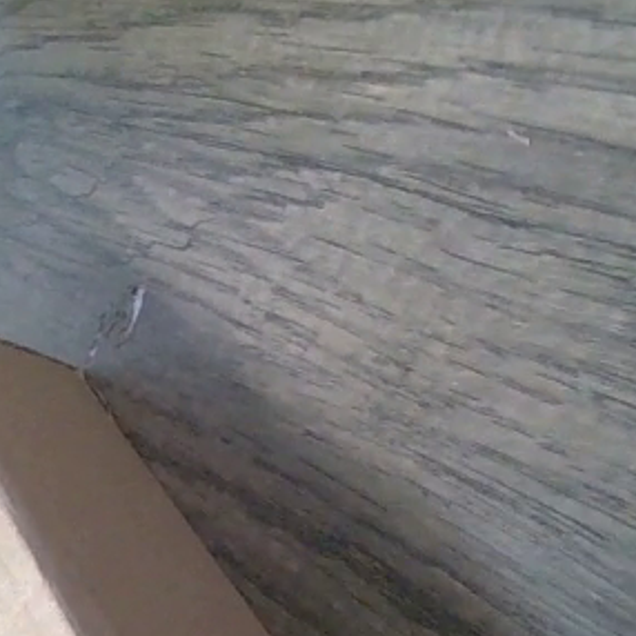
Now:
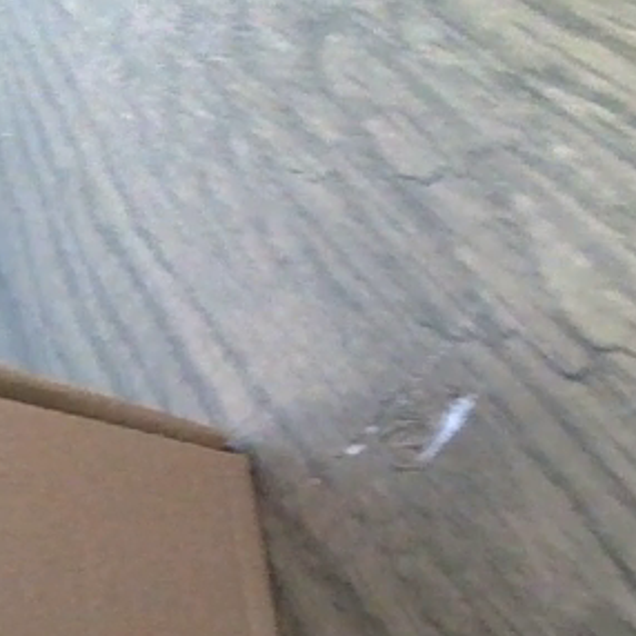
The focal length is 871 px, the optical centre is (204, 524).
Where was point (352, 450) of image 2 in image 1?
[92, 352]
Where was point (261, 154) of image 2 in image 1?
out of view
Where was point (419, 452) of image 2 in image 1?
[126, 330]
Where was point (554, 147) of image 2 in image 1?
[144, 146]
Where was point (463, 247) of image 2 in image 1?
[117, 216]
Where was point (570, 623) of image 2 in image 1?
[219, 364]
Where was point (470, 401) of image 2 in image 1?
[142, 288]
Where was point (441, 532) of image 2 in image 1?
[149, 363]
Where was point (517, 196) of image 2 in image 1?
[134, 178]
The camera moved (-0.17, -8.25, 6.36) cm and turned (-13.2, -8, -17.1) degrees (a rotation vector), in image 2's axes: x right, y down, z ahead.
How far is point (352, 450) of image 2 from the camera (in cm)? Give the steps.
Match in image 1: (92, 352)
Lens distortion: small
Without the rotation = (92, 352) rotated by (13.2, 8, 17.1) degrees = (300, 124)
Parallax in y = 124 - 450 = -326 px
Pixels from centre = 124 - 524 = -400 px
Depth = (focal length * move down - pixels from centre * move ahead) / parallax = (871 * (-8.25) - (-400) * 6.36) / (-326) = (-7185.75 - (-2544)) / (-326) = -4641.75 / (-326) = 14.2 cm
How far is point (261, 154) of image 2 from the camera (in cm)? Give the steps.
Match in image 1: out of view, so can't triangulate
Depth ≈ 17.4 cm
